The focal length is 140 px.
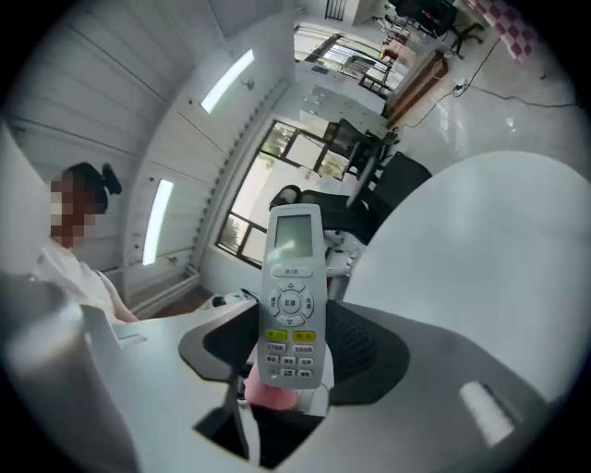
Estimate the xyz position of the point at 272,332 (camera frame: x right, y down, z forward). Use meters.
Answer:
(-0.015, 0.069, 0.085)

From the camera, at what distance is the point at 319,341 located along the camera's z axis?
0.081m

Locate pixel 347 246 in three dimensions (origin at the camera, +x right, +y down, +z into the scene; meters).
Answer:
(0.898, 0.225, 2.280)

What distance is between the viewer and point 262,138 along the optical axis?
3.119 m

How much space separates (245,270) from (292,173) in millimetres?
2651

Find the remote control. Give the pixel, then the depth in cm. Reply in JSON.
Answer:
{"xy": [292, 297], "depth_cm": 9.3}

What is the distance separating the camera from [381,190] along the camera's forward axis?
2.928 feet

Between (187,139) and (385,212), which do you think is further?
(187,139)

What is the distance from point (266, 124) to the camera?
300.9 cm

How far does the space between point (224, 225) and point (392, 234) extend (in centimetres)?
374.8

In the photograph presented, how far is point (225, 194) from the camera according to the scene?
315.4 cm

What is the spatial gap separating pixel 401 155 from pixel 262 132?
3428mm

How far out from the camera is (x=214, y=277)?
130.89 inches

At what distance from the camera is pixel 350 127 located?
158.4 centimetres

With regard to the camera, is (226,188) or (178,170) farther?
(226,188)

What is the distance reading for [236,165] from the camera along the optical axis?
9.774 feet

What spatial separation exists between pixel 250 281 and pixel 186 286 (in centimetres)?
154.4

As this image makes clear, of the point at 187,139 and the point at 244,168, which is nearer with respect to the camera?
the point at 187,139
